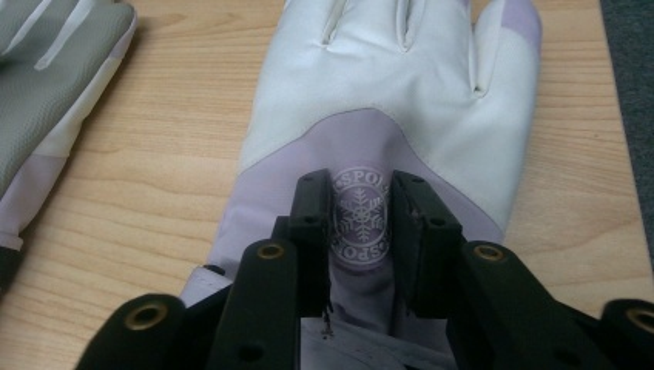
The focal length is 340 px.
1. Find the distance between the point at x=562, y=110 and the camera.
0.144 m.
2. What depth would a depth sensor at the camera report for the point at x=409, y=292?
0.075 m.
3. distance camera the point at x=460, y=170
Somewhere near 0.097 m.
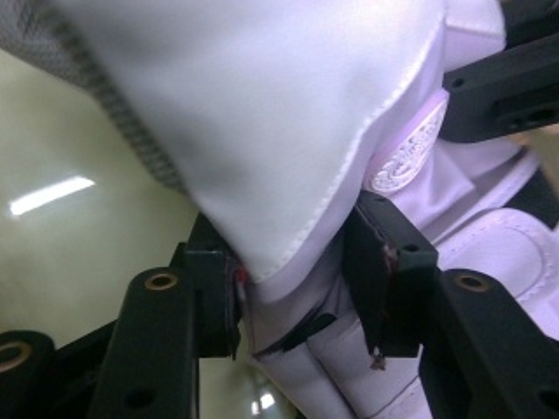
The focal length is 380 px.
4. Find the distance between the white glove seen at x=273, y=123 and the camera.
0.071 m.
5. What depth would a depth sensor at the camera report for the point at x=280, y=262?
0.080 m.
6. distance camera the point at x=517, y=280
Somewhere near 0.108 m.
